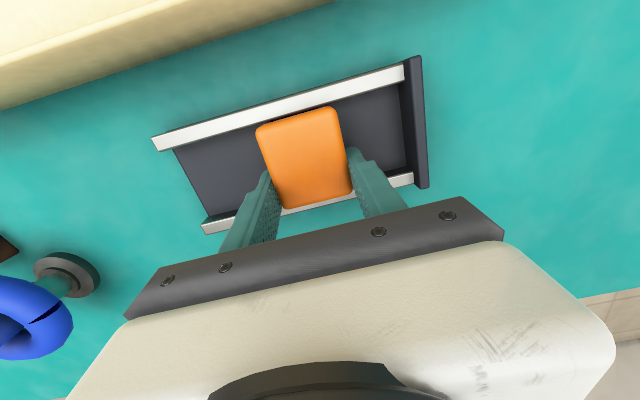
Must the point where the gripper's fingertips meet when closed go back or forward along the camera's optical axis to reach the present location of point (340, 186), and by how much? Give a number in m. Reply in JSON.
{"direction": "back", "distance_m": 0.025}

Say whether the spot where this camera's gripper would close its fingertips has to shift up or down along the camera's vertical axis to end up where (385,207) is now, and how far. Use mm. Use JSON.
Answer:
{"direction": "down", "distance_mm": 26}

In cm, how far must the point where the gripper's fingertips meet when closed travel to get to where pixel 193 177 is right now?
10.2

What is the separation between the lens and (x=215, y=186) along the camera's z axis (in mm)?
195

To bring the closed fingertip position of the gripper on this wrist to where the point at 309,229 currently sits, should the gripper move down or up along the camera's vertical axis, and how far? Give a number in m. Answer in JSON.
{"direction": "down", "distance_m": 0.053}

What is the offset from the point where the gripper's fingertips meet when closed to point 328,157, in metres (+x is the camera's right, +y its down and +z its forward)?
(0.012, -0.005, -0.034)

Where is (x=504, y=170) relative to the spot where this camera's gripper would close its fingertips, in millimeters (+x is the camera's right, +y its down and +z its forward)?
(173, -3, 19)

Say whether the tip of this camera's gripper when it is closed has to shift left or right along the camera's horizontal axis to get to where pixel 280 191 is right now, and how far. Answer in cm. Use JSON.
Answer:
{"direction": "left", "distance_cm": 2.2}

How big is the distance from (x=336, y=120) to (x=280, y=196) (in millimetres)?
65

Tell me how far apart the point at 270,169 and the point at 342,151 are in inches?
1.98

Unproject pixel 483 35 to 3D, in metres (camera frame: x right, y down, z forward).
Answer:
(0.117, -0.117, 0.160)

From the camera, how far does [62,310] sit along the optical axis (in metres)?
0.19

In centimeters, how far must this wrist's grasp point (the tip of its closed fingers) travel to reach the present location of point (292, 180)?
3.3

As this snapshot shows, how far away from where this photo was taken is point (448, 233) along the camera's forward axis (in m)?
0.06

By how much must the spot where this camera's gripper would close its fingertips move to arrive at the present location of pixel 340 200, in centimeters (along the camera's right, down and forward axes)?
(2.3, 2.4, 0.1)

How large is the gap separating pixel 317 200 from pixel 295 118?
0.190 feet

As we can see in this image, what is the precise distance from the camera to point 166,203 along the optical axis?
0.686ft

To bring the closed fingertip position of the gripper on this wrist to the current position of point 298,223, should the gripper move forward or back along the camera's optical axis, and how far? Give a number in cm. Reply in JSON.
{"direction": "forward", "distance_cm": 3.7}

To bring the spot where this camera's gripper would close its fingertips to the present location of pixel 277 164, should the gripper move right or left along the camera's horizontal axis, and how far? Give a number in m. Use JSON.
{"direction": "left", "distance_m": 0.023}

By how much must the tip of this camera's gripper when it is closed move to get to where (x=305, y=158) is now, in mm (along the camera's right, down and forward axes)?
(-4, -4, -34)
